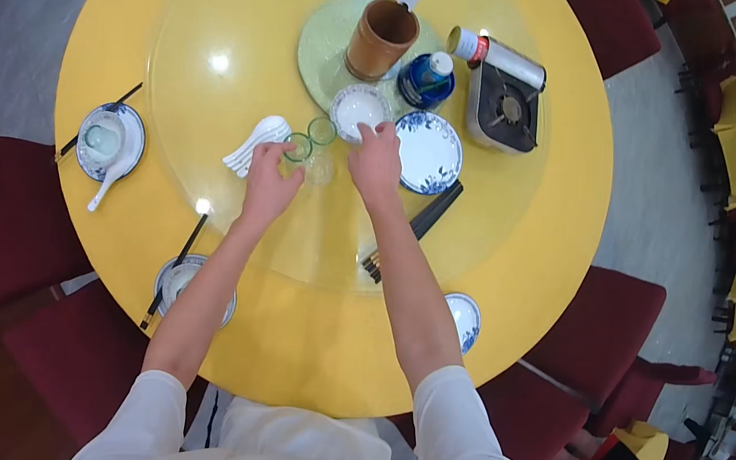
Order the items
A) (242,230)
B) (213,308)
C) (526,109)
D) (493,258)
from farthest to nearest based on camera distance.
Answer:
1. (493,258)
2. (526,109)
3. (242,230)
4. (213,308)

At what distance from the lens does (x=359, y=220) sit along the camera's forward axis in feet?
2.233

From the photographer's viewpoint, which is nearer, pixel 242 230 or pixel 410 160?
pixel 242 230

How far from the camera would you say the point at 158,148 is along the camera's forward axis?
0.571 metres

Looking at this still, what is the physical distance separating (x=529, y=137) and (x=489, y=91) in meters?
0.128

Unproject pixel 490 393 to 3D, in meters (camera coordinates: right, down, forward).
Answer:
(0.336, 0.429, 0.815)

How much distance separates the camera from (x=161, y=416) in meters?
0.266

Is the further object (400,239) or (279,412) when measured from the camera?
(279,412)

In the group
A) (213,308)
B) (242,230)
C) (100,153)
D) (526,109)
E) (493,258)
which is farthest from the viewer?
(493,258)

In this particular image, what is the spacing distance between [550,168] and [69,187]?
110.6cm

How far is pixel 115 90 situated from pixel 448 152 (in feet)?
2.272

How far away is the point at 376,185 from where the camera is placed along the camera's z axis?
517 millimetres

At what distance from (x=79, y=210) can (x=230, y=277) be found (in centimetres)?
42.3

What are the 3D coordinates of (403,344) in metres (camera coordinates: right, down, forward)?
(0.047, 0.139, 0.414)

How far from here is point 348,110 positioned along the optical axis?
23.56 inches

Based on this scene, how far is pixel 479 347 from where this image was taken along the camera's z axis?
791 millimetres

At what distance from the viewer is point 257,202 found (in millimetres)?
463

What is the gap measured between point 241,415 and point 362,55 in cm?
72.5

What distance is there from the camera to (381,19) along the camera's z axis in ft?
1.642

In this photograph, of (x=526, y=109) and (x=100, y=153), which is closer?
(x=100, y=153)

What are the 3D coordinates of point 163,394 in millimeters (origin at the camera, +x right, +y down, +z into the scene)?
(-200, 180, 291)

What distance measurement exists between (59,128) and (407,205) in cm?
76.4

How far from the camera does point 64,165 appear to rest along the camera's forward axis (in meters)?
0.507
